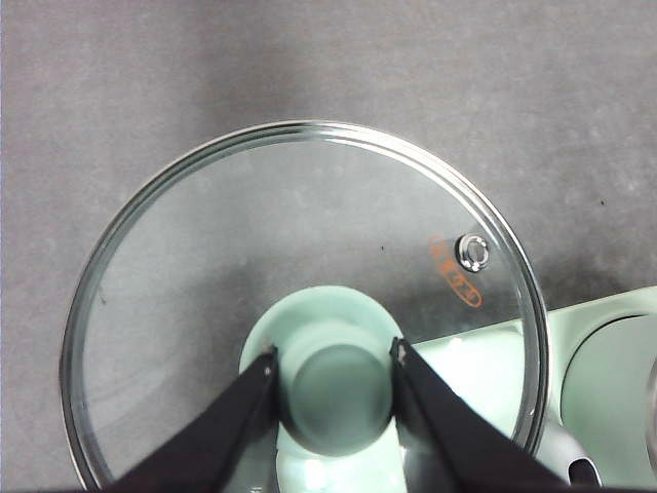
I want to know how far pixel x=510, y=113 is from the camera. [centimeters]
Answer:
~45.8 cm
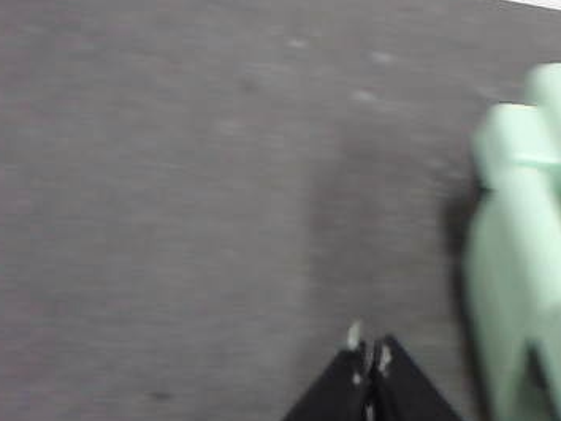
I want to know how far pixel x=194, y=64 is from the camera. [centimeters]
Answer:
~46.6 cm
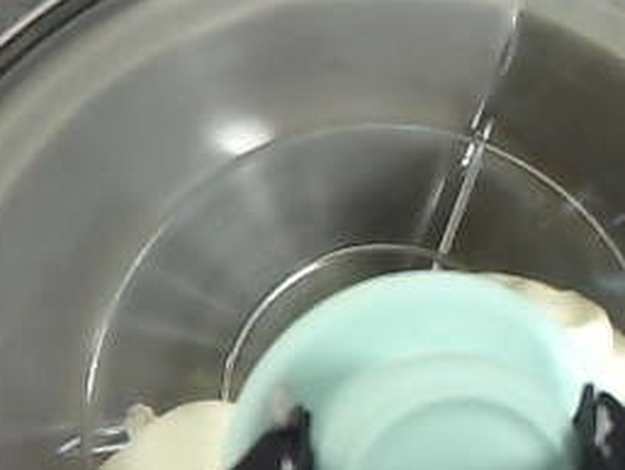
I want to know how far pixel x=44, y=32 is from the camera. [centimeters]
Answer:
~15.8 cm
